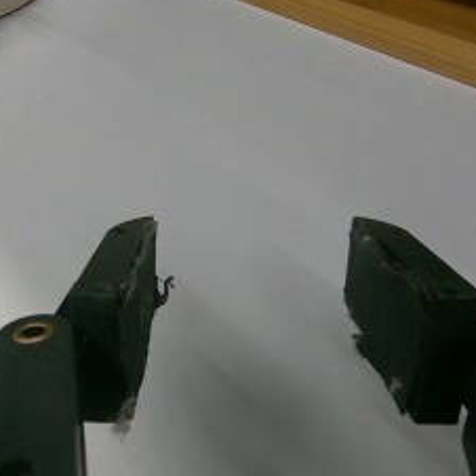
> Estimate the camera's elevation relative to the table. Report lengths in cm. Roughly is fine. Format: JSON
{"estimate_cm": 14}
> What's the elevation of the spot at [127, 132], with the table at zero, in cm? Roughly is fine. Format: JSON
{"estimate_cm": 0}
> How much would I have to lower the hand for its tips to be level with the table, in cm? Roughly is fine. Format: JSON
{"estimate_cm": 5}
